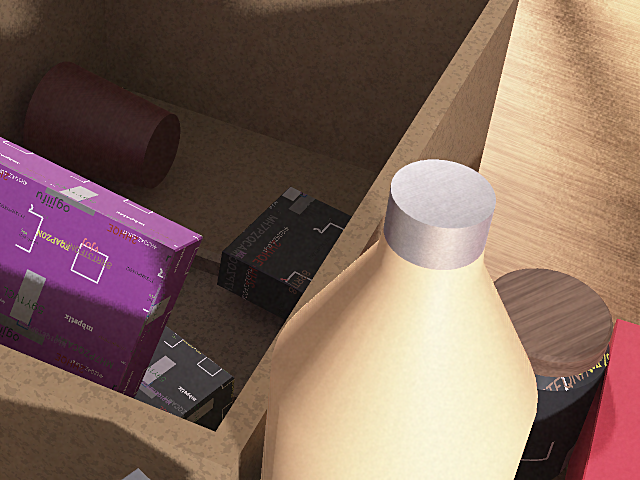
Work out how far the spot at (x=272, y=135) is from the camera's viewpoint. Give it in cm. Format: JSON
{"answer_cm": 83.8}
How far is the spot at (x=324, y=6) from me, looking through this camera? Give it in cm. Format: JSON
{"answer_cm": 75.2}
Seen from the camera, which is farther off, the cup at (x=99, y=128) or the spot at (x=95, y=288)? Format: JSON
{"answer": "cup at (x=99, y=128)"}
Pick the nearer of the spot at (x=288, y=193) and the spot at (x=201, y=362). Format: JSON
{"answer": "spot at (x=201, y=362)"}
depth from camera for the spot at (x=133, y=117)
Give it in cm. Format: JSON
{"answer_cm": 73.9}
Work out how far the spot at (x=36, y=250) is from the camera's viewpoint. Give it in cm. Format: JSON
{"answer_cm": 51.3}
